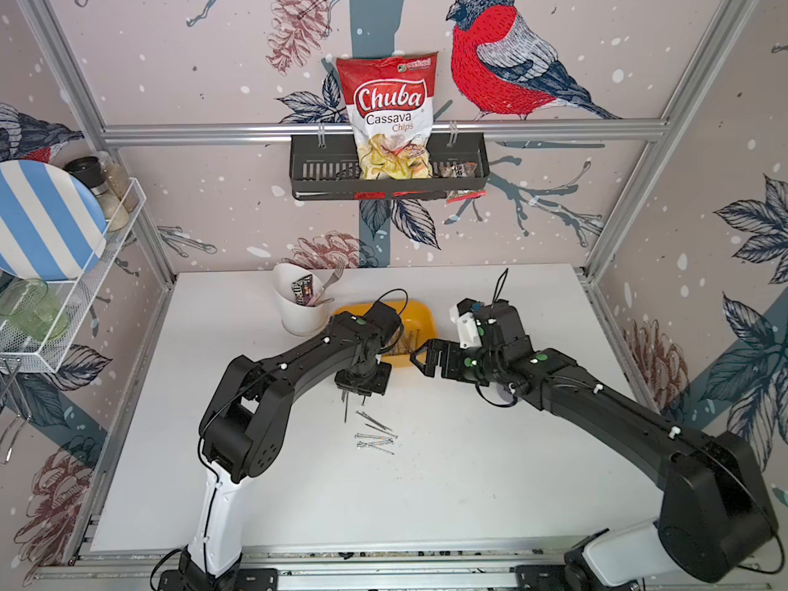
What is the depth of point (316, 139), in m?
0.929
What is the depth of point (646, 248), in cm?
107.0
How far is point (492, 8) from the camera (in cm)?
80.7
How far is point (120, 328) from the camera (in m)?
1.164
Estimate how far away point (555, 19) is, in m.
0.818
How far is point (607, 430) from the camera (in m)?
0.524
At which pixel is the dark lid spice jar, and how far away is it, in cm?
(90, 169), 80.9 cm
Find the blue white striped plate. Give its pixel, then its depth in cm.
(40, 222), 74.5 cm
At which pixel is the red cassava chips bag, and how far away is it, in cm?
(390, 100), 81.6 cm
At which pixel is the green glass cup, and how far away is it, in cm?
(29, 302), 70.3 cm
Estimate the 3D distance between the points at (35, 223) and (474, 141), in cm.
83.7
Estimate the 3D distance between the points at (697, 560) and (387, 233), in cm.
92.8
